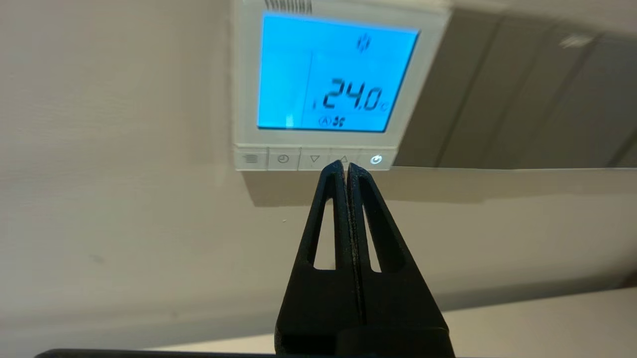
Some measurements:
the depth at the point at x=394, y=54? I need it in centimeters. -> The camera is separated from the point at x=394, y=54 by 14.3 cm.
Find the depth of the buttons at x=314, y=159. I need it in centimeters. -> Along the camera's viewing axis, the buttons at x=314, y=159 is 17.2 cm out.
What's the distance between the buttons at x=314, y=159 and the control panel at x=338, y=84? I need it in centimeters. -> The control panel at x=338, y=84 lies at a distance from the buttons at x=314, y=159 of about 4.2 cm.
